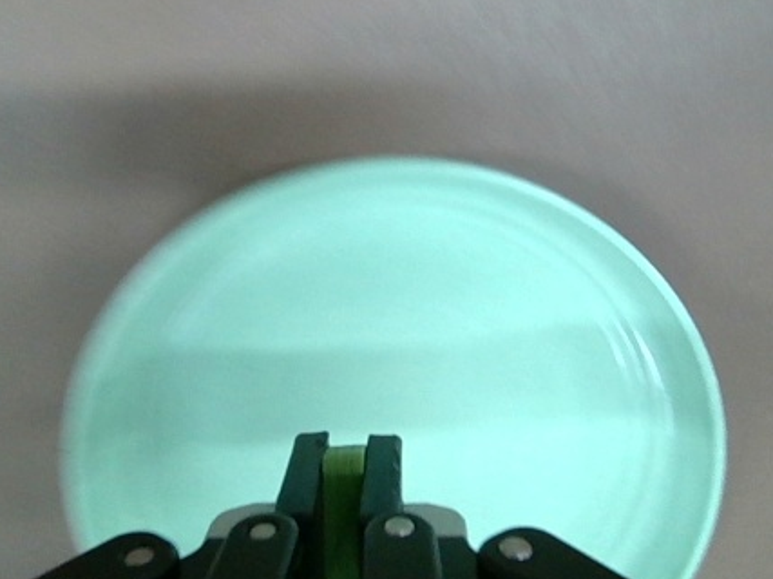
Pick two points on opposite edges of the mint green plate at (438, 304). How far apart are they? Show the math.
True size ≈ 18.5 cm
Edges: (90, 338), (719, 394)
Apparent size = √((719 − 90)² + (394 − 338)²) = 631 px
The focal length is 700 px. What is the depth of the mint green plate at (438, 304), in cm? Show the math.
Depth = focal length × true size ÷ apparent size = 700 × 18.5 ÷ 631 = 20.5 cm
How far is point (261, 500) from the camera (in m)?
0.229
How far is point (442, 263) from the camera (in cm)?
21.4
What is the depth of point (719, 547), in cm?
24.4
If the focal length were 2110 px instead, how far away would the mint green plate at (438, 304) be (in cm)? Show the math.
Depth = focal length × true size ÷ apparent size = 2110 × 18.5 ÷ 631 = 61.9 cm
